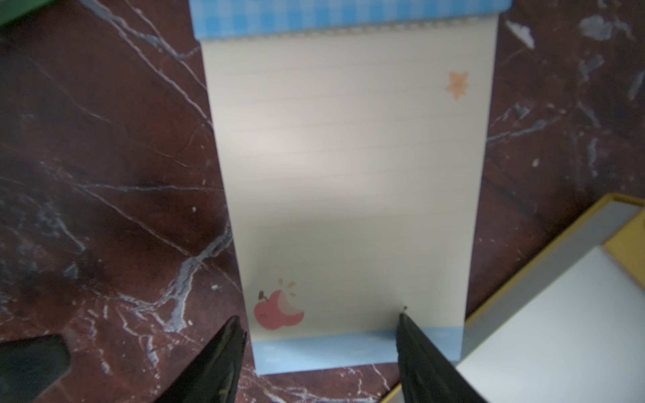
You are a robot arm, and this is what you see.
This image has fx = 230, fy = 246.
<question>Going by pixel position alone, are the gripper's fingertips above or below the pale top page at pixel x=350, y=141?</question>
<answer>Below</answer>
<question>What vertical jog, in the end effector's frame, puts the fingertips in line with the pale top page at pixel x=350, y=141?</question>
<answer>Up: 6.8 centimeters</answer>
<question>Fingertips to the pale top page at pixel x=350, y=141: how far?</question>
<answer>About 7.2 centimeters</answer>
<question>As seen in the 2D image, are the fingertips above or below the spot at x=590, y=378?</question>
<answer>Above</answer>
